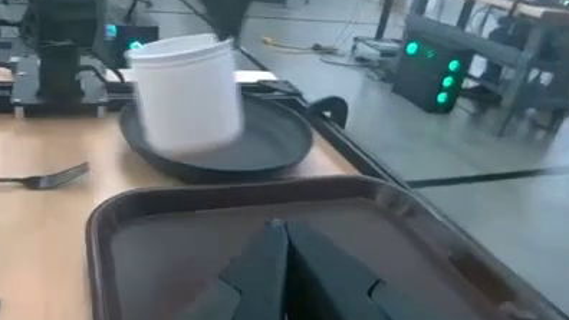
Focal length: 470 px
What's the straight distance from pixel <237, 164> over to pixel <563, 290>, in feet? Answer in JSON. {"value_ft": 5.9}
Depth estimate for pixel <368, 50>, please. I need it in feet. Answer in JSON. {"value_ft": 14.7}
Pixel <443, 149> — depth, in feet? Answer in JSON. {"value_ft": 9.7}
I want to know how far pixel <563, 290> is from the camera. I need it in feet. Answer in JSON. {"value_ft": 6.2}
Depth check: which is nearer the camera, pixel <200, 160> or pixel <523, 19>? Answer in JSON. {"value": "pixel <200, 160>"}
